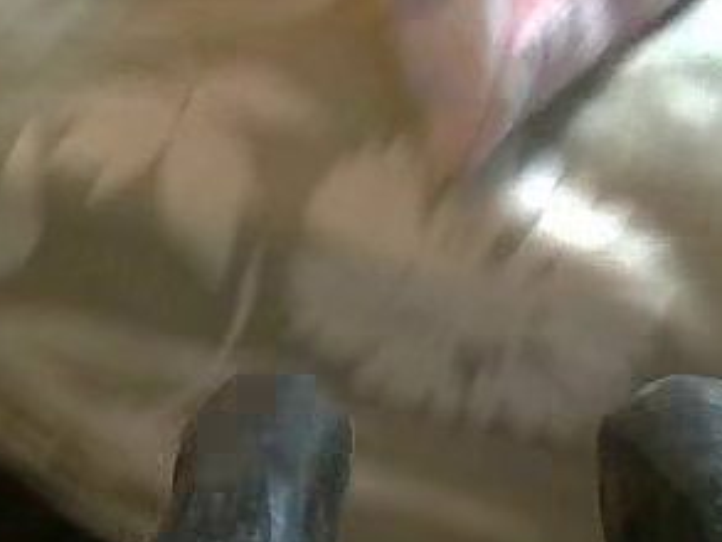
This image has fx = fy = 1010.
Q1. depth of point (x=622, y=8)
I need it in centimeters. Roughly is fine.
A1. 26 cm.

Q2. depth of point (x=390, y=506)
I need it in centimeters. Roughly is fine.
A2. 34 cm.

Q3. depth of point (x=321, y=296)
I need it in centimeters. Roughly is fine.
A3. 30 cm.

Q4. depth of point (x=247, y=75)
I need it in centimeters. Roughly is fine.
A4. 30 cm.

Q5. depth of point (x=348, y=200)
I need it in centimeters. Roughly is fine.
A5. 29 cm.

